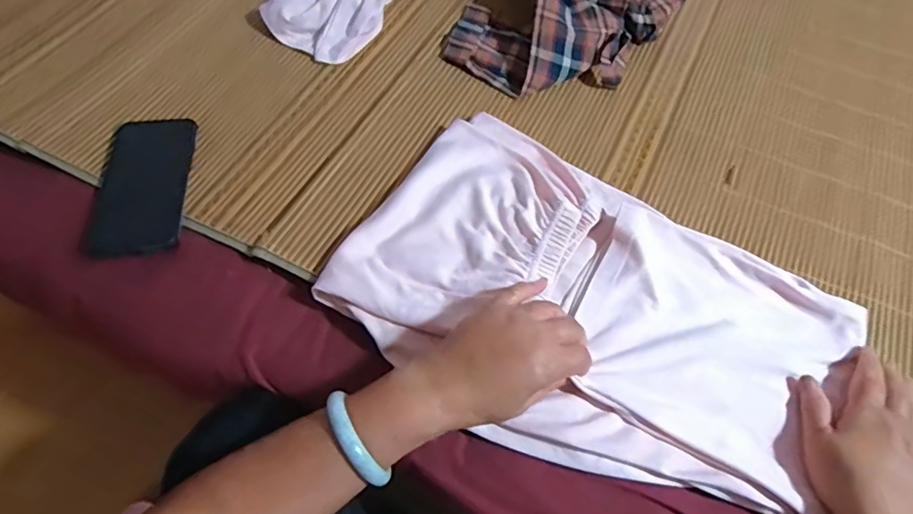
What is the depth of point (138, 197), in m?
0.540
